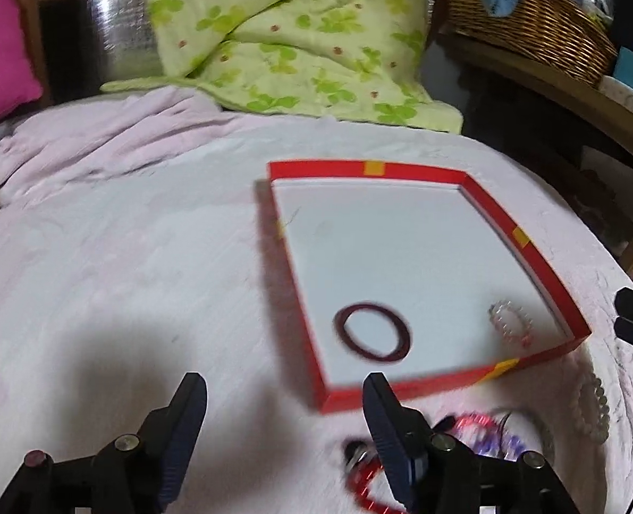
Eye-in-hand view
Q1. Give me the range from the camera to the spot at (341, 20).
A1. 70.1 centimeters

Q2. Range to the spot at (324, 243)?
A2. 28.6 centimeters

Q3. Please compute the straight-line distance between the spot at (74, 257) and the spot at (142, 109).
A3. 29.2 centimeters

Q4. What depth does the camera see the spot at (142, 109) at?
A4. 41.9 centimeters

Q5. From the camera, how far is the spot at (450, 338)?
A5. 22.2 centimeters

